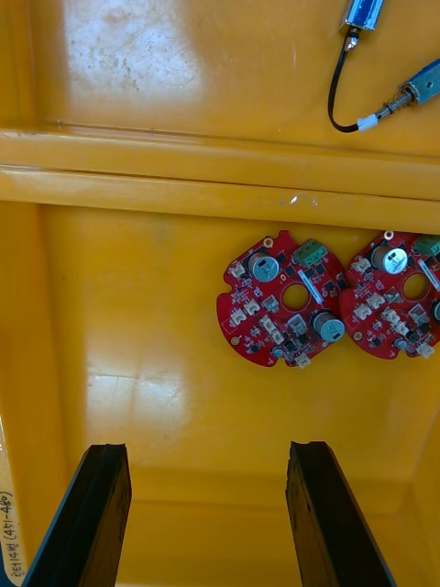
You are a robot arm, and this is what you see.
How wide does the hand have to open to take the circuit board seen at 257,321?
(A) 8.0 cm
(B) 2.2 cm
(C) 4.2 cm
(A) 8.0 cm
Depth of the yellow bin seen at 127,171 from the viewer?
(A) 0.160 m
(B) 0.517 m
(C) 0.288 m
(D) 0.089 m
(A) 0.160 m
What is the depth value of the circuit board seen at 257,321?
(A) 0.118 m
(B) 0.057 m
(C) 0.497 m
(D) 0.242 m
(D) 0.242 m
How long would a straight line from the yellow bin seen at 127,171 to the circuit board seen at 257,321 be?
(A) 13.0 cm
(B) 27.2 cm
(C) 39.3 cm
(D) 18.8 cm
(A) 13.0 cm
